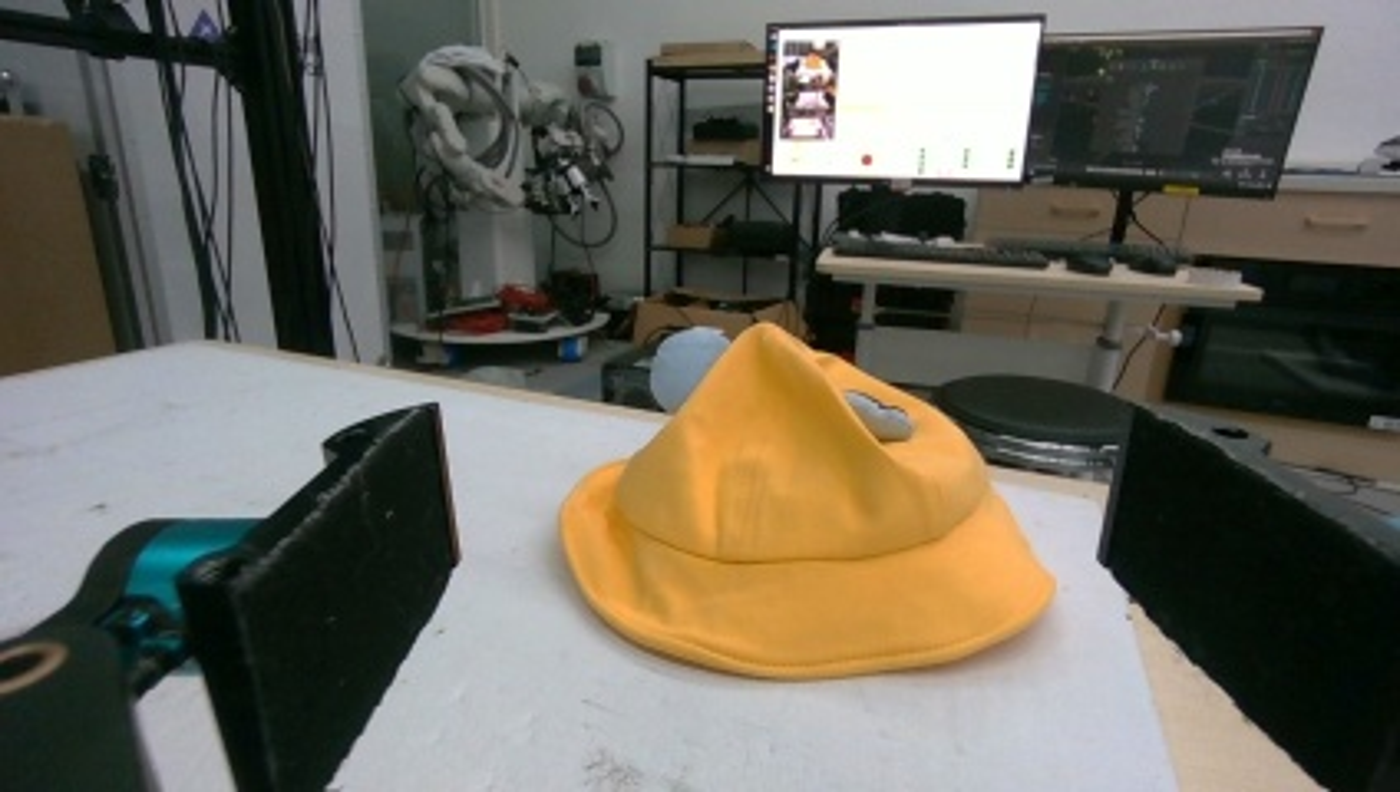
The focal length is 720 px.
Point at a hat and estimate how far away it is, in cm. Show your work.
Position in the image: (800, 509)
Endpoints: (675, 411), (916, 669)
Size in the image = sqrt((916 - 675)**2 + (669 - 411)**2) = 353 px
True size ~ 14.4 cm
Depth = focal length * true size / size in the image = 720 * 14.4 / 353 = 29.4 cm
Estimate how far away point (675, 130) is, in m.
3.475
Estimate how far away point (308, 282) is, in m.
1.437
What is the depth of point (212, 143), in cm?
144.2
